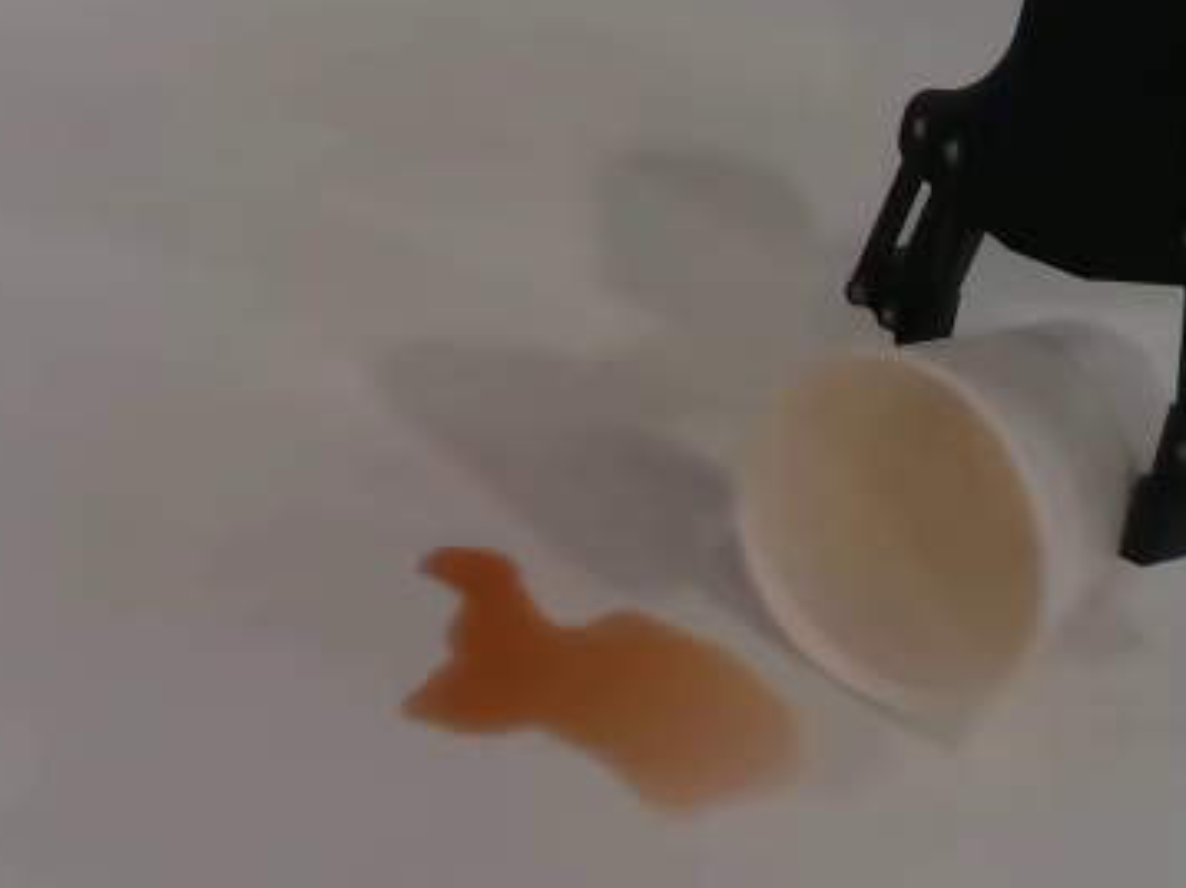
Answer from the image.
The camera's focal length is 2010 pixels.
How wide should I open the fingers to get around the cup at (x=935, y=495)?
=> about 3.0 in
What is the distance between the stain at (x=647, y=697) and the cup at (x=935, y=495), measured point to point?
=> about 2.8 in
